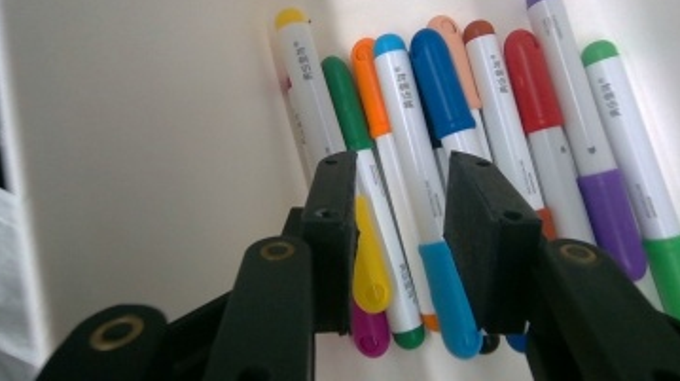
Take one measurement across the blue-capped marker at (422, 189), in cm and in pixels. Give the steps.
Physical span ≈ 13.8 cm
Edges: (383, 37), (466, 356)
Apparent span = √((466 - 383)² + (356 - 37)²) = 330 px
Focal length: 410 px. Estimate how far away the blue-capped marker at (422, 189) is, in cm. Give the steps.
Distance = focal length × physical span / apparent span = 410 × 13.8 / 330 = 17.1 cm
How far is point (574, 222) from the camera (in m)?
0.173
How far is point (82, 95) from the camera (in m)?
0.075
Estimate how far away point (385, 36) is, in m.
0.183
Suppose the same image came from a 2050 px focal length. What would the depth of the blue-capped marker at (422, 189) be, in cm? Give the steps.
Distance = focal length × physical span / apparent span = 2050 × 13.8 / 330 = 85.7 cm
